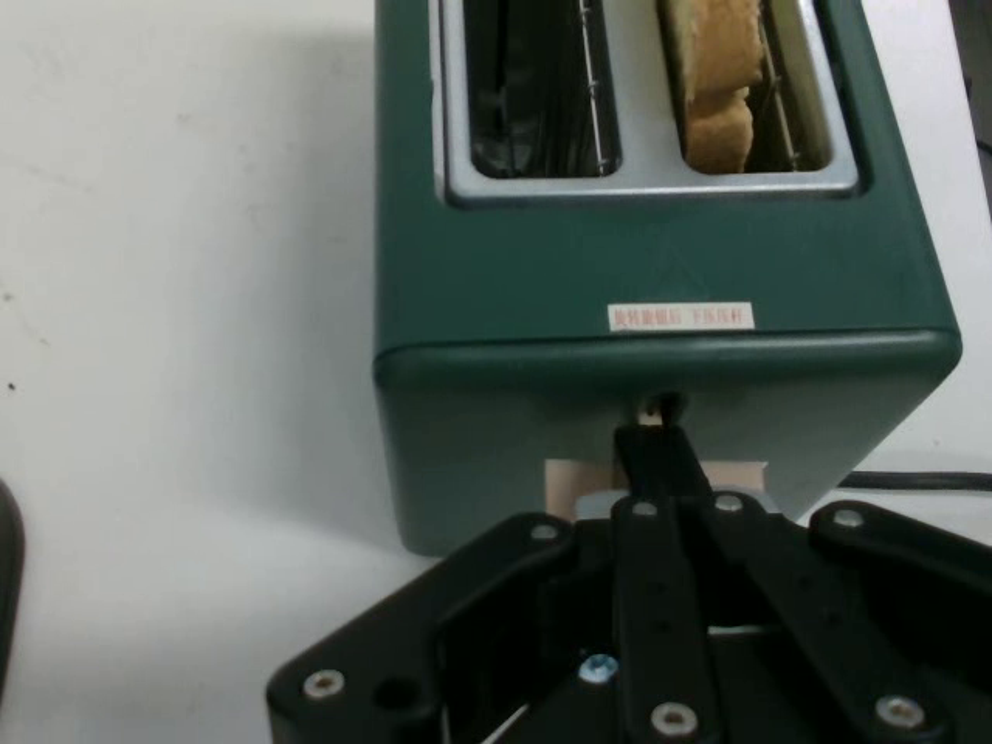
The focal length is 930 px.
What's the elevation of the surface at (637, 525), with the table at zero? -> Approx. 7.5 in
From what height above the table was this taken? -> Approx. 12.9 in
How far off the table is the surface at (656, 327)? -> Approx. 6.2 in
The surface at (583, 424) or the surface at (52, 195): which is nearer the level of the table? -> The surface at (52, 195)
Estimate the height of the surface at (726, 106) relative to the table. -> Approx. 6.4 in
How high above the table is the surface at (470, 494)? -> Approx. 3.2 in
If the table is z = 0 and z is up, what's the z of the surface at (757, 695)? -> Approx. 8.4 in
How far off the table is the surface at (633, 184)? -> Approx. 6.3 in
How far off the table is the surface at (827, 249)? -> Approx. 6.2 in
